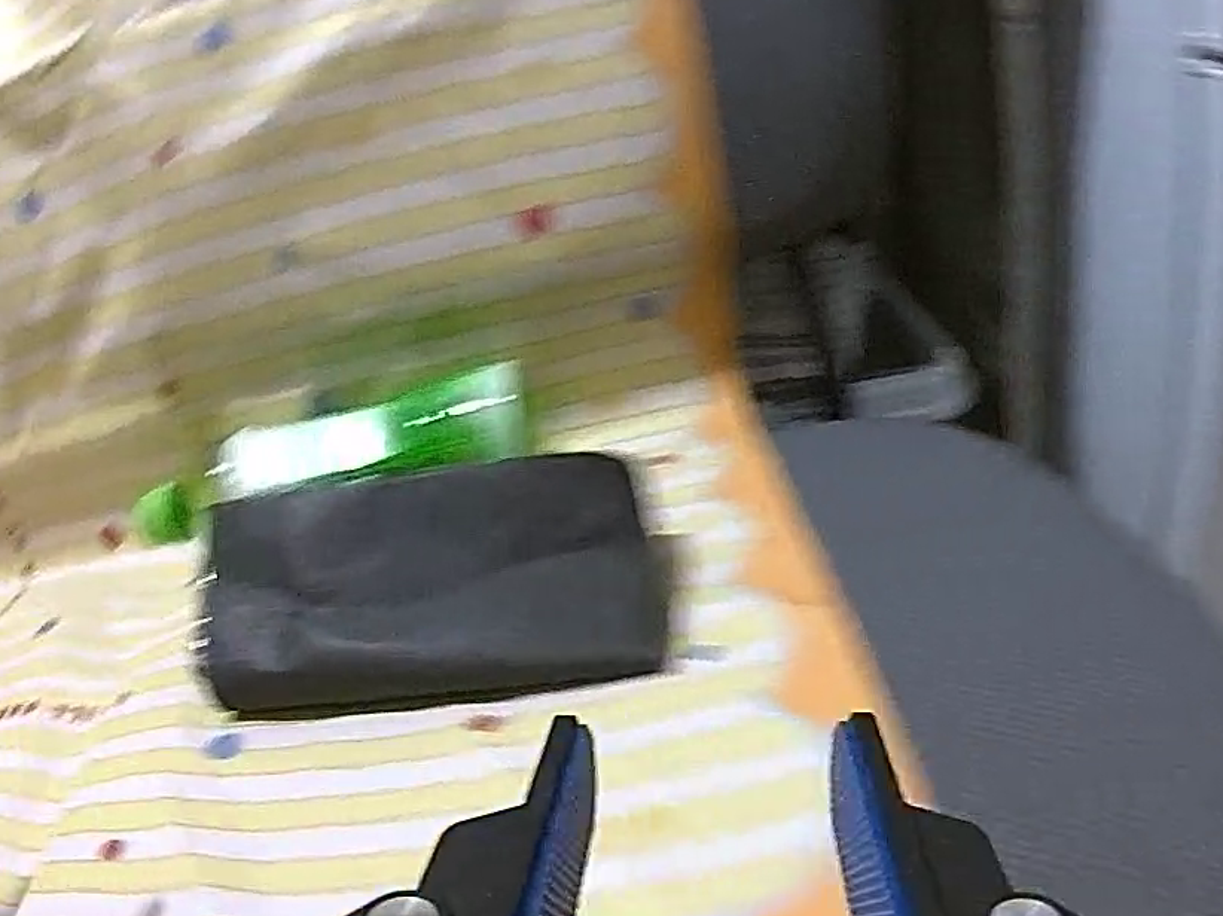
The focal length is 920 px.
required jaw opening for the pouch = 8.9 cm
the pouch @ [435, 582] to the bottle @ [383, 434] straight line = 11.1 cm
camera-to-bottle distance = 39.8 cm
